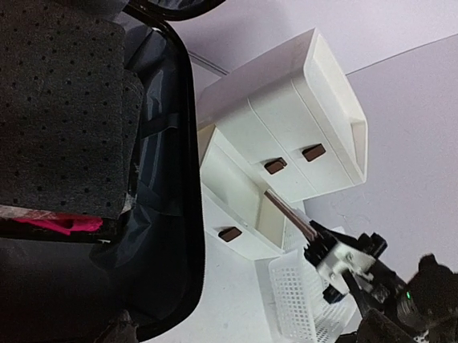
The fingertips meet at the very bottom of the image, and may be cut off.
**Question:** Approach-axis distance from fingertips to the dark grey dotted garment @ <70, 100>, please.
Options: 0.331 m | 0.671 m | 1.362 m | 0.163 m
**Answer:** 0.163 m

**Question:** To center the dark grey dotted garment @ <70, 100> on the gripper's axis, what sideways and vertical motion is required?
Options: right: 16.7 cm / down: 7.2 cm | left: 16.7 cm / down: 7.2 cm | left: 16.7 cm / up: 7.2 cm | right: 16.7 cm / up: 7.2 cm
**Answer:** left: 16.7 cm / up: 7.2 cm

